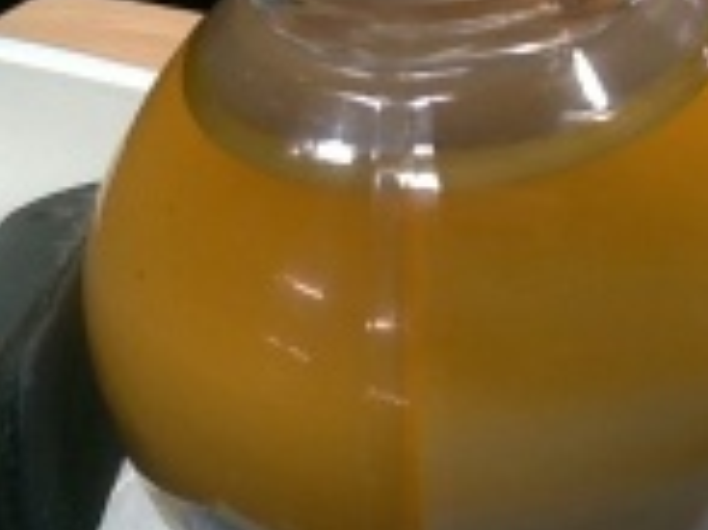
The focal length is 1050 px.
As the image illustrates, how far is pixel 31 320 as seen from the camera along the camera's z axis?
8.1 cm

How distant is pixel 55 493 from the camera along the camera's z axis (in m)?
0.08

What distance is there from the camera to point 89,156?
396mm

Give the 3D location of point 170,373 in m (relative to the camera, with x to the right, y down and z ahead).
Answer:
(-0.013, 0.008, 0.075)

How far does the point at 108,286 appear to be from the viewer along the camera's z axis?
3.17 inches

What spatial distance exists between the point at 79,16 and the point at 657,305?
63.1 cm

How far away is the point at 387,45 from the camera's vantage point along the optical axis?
2.72 inches

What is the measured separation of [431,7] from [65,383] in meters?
0.04

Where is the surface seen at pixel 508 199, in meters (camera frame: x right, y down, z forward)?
(0.010, -0.004, 0.066)

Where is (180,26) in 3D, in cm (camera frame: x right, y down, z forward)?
(-10.1, -14.1, 61.4)

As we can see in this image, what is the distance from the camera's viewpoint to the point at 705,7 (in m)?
0.07

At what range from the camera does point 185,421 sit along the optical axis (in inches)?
2.93

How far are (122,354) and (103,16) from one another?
603 mm

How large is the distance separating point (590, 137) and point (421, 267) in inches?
0.55

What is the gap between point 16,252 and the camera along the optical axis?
0.301ft

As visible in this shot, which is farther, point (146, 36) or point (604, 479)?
point (146, 36)

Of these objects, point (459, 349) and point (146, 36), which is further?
point (146, 36)

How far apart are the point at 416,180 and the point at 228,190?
0.01 meters

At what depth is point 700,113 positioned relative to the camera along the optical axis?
0.230 ft
